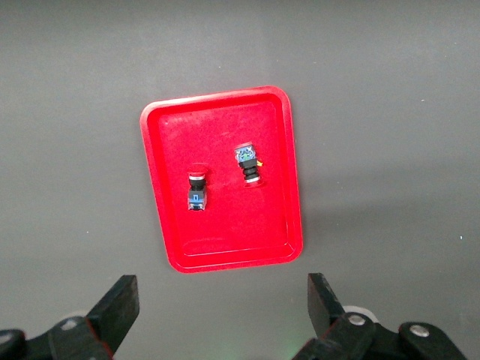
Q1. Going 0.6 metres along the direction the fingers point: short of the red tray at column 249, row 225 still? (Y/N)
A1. N

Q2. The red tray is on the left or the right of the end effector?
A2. It's right for the red tray.

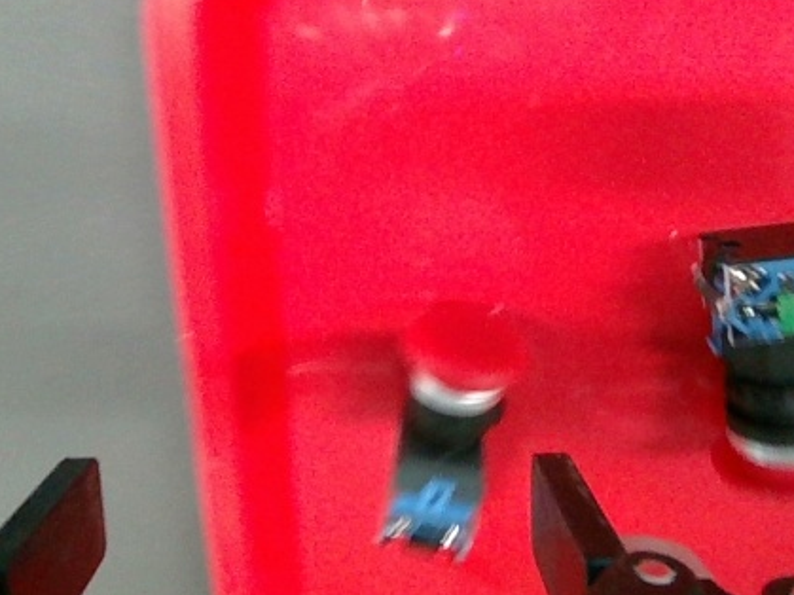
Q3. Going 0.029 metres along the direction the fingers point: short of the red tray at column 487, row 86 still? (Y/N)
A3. Y

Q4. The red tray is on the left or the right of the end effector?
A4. It's right for the red tray.

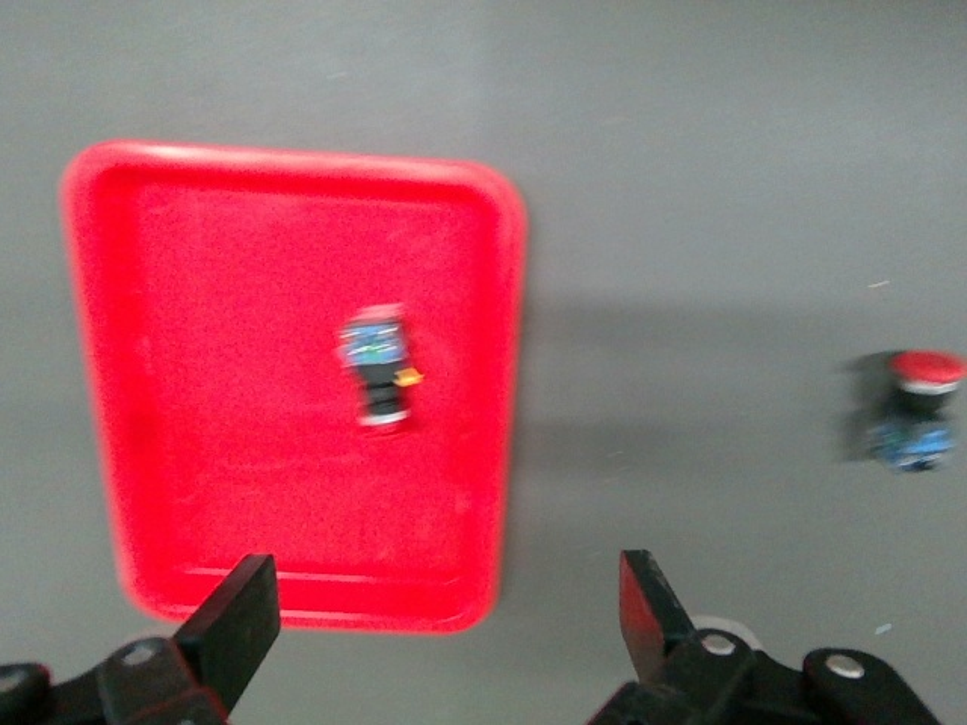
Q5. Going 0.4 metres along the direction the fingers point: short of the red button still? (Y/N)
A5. N

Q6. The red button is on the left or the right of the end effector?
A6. It's right for the red button.

